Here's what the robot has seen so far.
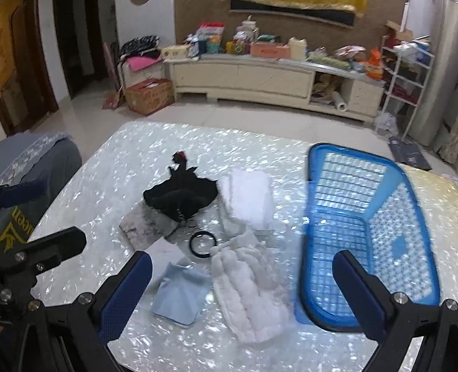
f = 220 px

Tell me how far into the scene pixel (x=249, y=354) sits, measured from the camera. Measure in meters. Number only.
0.211

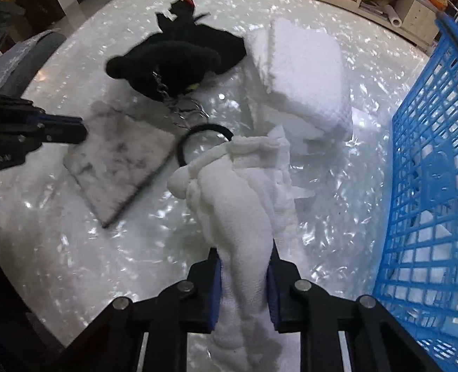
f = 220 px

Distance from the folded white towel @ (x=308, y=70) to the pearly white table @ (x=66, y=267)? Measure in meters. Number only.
0.264

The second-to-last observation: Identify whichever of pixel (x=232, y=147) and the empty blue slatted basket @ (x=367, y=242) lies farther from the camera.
pixel (x=232, y=147)

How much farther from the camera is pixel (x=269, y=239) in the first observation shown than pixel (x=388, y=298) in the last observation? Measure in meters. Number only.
0.232

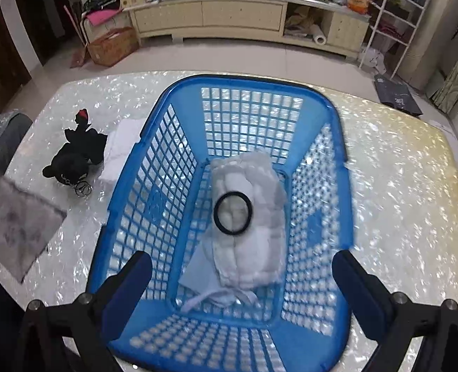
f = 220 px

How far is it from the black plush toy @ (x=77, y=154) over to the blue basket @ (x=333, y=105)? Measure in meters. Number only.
0.360

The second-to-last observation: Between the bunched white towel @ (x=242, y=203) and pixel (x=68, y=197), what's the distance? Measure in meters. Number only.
0.167

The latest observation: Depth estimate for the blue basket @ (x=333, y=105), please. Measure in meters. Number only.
0.188

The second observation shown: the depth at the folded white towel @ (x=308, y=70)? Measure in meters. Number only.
0.145

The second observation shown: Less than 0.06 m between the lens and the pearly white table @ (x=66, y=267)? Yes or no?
No

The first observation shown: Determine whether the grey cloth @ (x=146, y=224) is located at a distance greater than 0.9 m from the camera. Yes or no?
No

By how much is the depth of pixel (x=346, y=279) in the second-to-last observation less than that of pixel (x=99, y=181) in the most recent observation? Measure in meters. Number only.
0.188

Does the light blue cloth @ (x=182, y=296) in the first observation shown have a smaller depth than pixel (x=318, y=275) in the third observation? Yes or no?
No

